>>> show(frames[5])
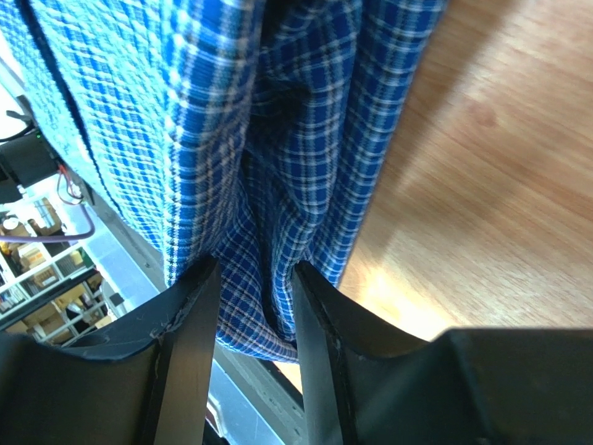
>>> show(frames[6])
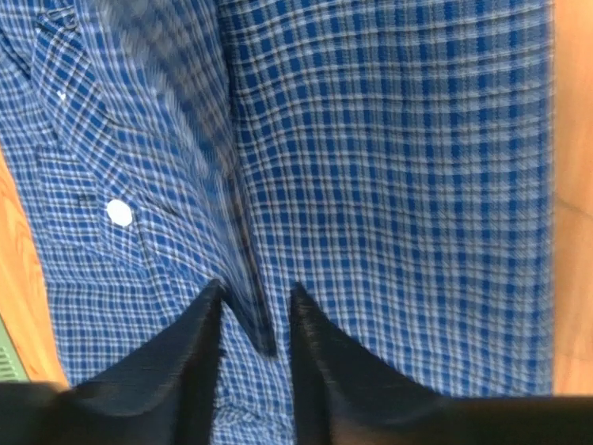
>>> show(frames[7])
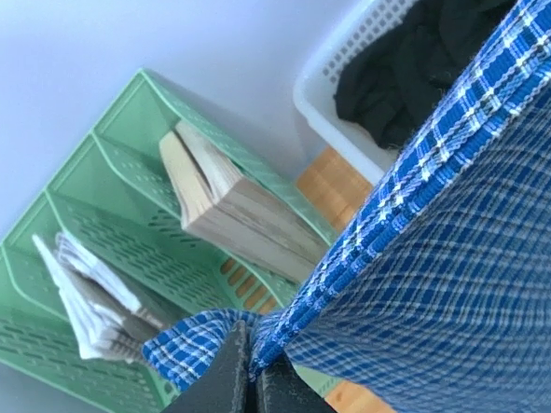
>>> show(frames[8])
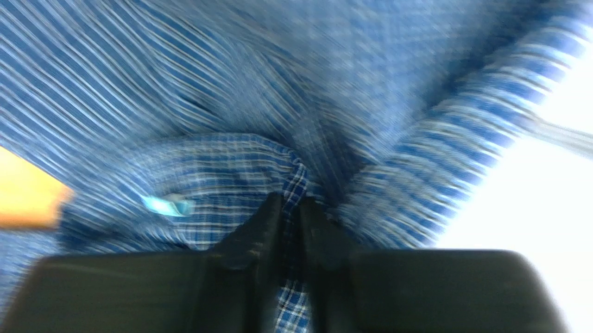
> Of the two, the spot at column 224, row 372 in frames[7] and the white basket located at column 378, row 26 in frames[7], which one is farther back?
the white basket located at column 378, row 26 in frames[7]
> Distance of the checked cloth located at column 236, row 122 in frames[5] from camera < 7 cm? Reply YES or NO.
NO
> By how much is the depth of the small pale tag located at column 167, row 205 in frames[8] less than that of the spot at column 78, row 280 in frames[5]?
384.9 cm
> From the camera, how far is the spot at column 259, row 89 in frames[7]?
70.8 cm
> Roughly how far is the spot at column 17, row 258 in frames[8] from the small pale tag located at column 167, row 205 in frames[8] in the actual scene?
11.9 cm
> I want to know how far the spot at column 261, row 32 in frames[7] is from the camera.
67.1 cm
